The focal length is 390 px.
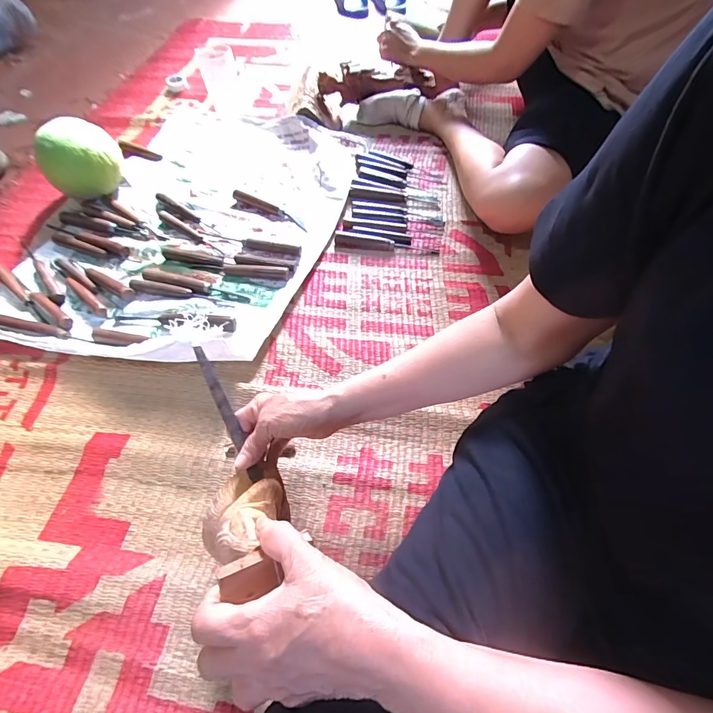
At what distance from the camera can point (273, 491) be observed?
39.5 centimetres

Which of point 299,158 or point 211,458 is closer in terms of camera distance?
point 211,458

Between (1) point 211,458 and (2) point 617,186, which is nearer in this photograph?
(2) point 617,186

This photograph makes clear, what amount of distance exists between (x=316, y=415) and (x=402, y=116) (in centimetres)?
76.5

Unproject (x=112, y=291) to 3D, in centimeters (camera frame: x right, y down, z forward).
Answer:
(-39.0, -10.3, 61.8)

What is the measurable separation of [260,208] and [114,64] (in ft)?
2.198

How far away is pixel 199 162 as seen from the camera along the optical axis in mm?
776

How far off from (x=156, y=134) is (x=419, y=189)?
57.5 cm

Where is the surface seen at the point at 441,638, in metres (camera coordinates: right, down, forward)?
(0.050, 0.165, 0.227)

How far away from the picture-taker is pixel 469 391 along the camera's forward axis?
0.393 meters

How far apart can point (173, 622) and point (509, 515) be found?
1.200 ft

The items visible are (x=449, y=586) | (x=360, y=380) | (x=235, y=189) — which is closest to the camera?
(x=449, y=586)

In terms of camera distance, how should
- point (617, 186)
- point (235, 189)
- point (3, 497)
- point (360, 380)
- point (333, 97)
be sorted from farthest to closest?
point (333, 97)
point (235, 189)
point (3, 497)
point (360, 380)
point (617, 186)

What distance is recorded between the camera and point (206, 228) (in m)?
0.701

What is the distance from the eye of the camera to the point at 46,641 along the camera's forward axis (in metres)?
0.396

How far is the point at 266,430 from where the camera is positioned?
0.396 meters

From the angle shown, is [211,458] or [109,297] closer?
[211,458]

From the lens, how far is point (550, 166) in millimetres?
613

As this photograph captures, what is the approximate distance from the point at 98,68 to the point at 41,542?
3.516ft

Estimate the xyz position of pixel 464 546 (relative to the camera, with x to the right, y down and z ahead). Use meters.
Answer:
(0.083, 0.145, 0.296)

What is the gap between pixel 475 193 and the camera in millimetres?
636

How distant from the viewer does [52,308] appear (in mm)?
598

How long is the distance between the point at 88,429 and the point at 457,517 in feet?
1.584
